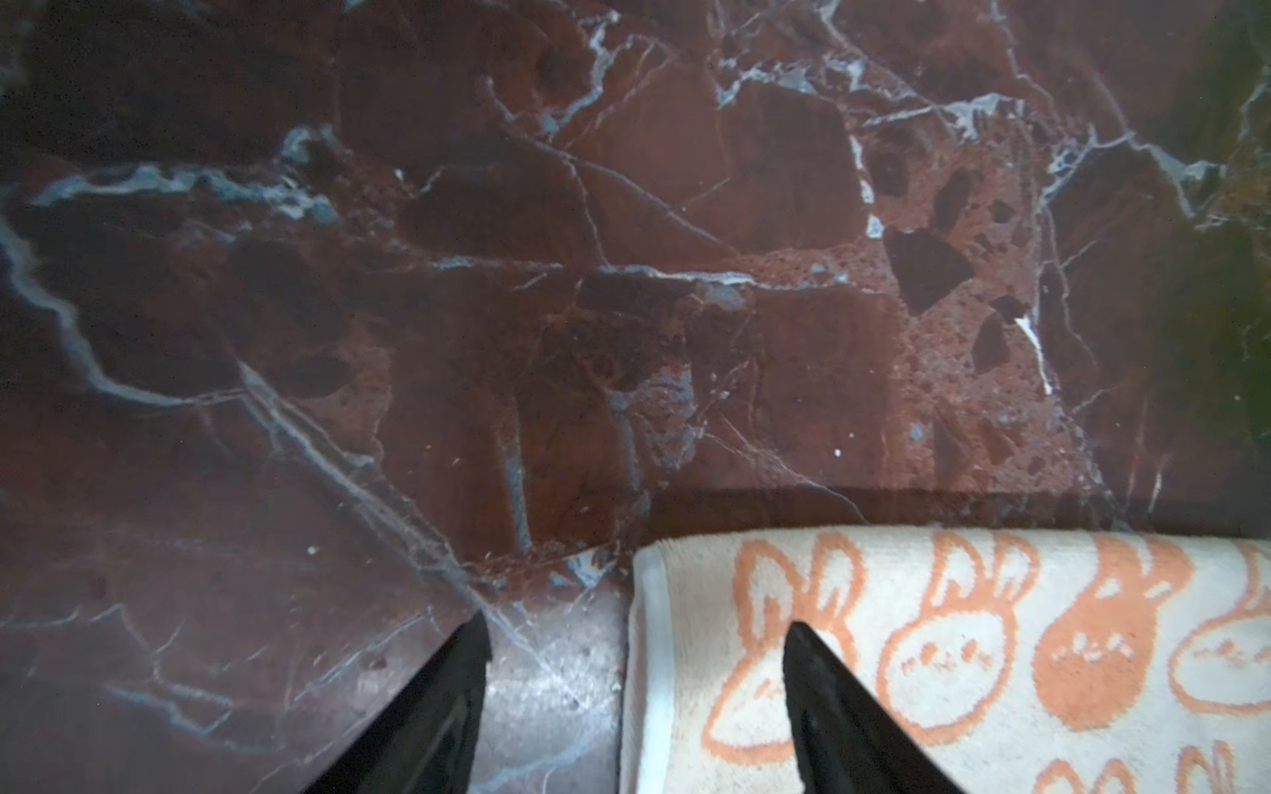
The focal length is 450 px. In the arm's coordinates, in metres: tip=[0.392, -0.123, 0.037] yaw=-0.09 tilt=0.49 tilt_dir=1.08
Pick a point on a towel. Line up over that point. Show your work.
Towel: pixel (1066, 660)
Going straight down, the gripper lands at: (609, 595)
Gap right in the image ≈ 0.147 m
Gap up in the image ≈ -0.030 m
Image right, in the arm's axes = (cos(yaw), sin(yaw)) = (cos(-0.09), sin(-0.09)) = (0.996, -0.090)
Image up, in the arm's axes = (-sin(yaw), cos(yaw)) = (0.090, 0.996)
Move = gap right × image right + gap up × image up = 0.147 × (0.996, -0.090) + (-0.030) × (0.090, 0.996) = (0.144, -0.043) m
Target = tip + move = (0.392, -0.123) + (0.144, -0.043) = (0.536, -0.166) m
Distance to move = √(0.144² + (-0.043)²) = 0.150 m
Already lined up (within 0.02 m)? 0.150 ≥ 0.02, so no
